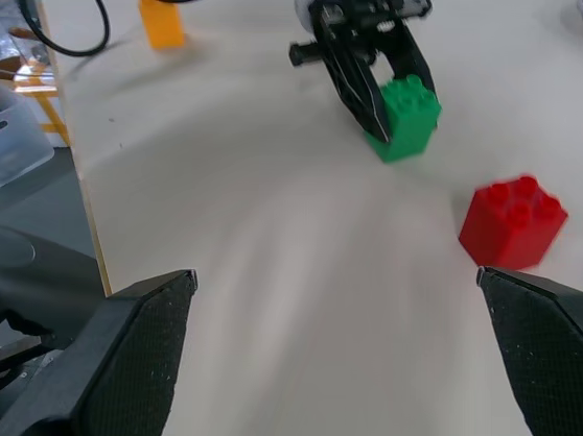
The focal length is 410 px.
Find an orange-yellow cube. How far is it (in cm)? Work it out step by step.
Position in the image: (162, 22)
Edge pixels: (145, 28), (180, 18)
Size in pixels = √((180 - 145)² + (28 - 18)²) = 36 px
Physical size ≈ 3.2 cm
Depth = focal length · physical size / size in pixels = 410 · 3.2 / 36 = 36.4 cm
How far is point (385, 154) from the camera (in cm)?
26.5
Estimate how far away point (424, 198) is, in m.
0.249
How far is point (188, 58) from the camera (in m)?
0.367
